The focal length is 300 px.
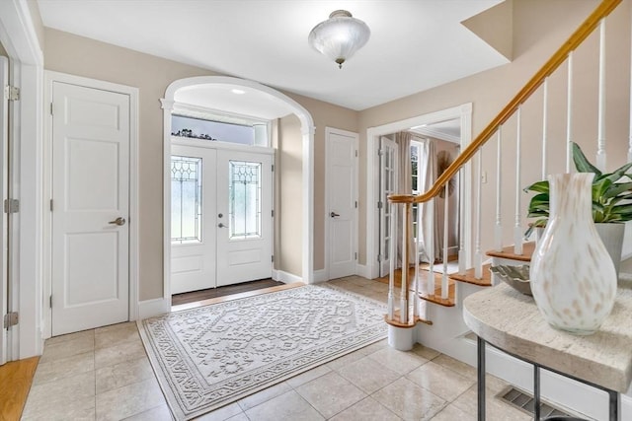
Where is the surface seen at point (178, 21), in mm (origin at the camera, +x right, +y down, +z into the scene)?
(-1035, -1425, 2246)

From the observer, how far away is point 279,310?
2.96 m

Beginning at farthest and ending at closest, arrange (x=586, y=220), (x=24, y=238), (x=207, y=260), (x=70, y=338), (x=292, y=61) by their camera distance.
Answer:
1. (x=207, y=260)
2. (x=292, y=61)
3. (x=70, y=338)
4. (x=24, y=238)
5. (x=586, y=220)

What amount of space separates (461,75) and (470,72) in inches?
3.6

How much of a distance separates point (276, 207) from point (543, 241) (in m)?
3.90

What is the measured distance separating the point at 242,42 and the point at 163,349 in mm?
2521

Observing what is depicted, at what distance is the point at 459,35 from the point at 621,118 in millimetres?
1346

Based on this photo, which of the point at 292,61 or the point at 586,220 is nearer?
the point at 586,220

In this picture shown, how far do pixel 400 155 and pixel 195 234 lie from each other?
3.31 meters

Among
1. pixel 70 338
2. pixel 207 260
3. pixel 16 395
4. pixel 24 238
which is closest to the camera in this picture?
pixel 16 395

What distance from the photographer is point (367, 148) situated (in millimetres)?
4297

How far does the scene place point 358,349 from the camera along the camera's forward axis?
2203mm

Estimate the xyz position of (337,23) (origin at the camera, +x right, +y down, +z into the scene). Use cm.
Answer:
(14, -125, 199)

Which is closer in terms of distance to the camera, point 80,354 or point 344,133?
point 80,354

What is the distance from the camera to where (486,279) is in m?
1.89

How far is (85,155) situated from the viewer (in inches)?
97.3

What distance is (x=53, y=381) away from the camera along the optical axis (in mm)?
1794

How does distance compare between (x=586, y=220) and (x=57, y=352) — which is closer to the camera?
(x=586, y=220)

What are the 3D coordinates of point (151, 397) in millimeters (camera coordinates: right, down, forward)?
(-910, 1039, 1655)

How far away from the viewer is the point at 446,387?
1755mm

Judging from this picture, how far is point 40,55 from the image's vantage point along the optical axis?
2.08 meters

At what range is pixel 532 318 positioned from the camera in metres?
0.75

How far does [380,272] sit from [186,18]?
3.70 metres
